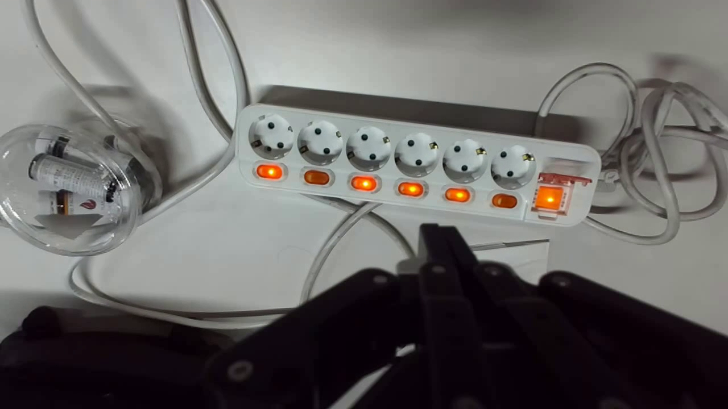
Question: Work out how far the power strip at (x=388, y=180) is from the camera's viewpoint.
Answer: ~37 centimeters

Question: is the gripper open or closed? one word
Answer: closed

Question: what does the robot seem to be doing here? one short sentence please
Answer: it seems to be pressing the switches on a power strip.

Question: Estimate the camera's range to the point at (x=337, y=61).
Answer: ~37 centimeters

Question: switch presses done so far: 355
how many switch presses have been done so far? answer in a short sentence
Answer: 355 switch presses have been done so far.

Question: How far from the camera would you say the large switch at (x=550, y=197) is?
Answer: ~37 centimeters

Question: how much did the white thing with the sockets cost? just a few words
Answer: can't tell from the photo

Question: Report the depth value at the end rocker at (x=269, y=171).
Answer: ~37 centimeters

